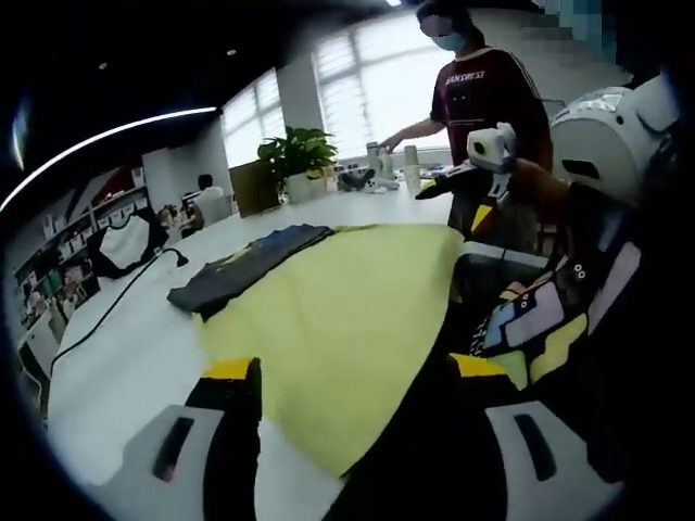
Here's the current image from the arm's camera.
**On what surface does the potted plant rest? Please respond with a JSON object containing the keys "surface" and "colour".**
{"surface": "table", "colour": "white"}

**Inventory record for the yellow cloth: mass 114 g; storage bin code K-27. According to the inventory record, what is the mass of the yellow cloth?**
114 g

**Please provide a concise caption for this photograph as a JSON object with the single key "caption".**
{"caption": "Gripper jaws before a yellow cloth and a dark garment on a table, with a masked person standing nearby"}

**Tell me the distance from the camera to the potted plant at 299,157. (Unit: m) No need to be exact.**
Approx. 0.9 metres

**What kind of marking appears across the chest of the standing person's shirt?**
Light-coloured lettering

